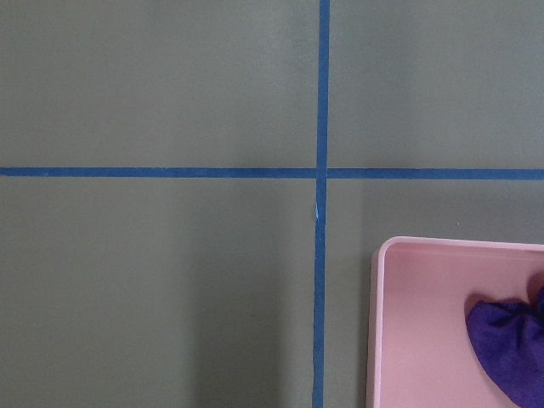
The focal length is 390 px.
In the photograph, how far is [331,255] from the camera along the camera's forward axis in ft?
1.230

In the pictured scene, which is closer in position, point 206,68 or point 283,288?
point 283,288

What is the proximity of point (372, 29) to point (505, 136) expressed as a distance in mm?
163

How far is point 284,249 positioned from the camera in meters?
0.380

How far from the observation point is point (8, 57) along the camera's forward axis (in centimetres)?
43.3

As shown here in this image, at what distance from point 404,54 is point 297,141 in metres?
0.133

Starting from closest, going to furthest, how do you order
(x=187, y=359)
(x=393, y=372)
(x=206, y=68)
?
(x=393, y=372)
(x=187, y=359)
(x=206, y=68)

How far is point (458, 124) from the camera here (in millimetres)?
373

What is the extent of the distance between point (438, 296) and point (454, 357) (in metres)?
0.055

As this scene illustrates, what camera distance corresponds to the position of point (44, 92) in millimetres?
424

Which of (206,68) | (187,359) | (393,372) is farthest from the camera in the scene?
(206,68)

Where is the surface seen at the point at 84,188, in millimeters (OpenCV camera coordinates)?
(-196, -15, 409)

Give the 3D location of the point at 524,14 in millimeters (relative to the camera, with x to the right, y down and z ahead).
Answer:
(241, -181, 374)

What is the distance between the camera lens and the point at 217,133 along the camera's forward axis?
1.307ft

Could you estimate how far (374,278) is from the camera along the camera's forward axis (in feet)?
1.089

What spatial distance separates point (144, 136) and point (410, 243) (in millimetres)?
281

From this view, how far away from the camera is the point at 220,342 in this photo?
1.244 feet

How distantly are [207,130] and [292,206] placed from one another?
0.383ft

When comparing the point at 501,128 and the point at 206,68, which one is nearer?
the point at 501,128

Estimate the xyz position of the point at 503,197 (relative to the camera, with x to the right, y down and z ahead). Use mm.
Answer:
(213, -5, 362)

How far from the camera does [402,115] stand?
1.244ft

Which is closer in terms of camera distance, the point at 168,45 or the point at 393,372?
the point at 393,372

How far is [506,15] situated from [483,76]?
6.5cm
